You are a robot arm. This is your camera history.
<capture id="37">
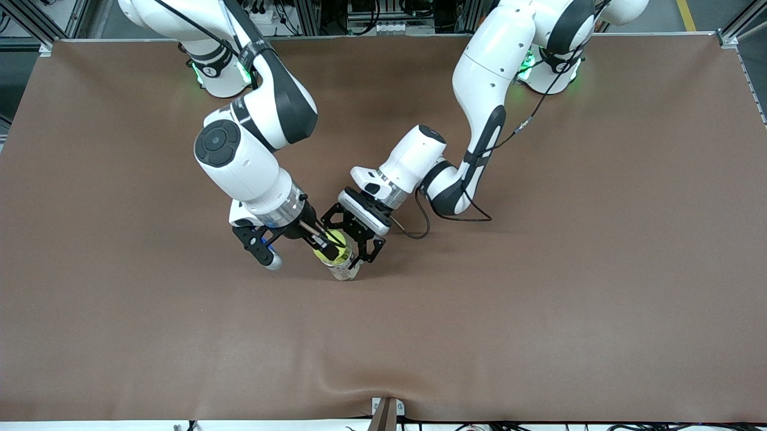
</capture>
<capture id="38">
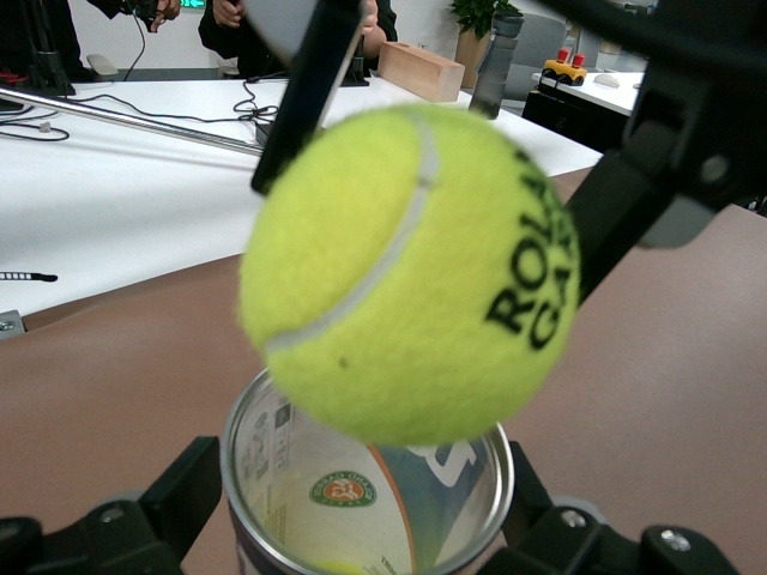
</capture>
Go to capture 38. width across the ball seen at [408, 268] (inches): 3
